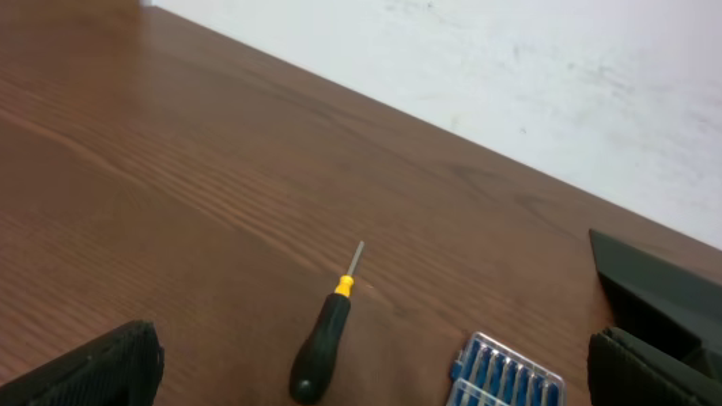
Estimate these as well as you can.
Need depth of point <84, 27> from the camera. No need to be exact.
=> 22 in
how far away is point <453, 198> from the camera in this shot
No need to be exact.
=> 19 in
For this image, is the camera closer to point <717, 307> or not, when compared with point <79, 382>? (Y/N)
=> N
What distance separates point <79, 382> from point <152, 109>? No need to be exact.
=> 17 in
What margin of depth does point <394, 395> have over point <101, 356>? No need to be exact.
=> 8 in
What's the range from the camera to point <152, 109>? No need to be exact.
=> 18 in
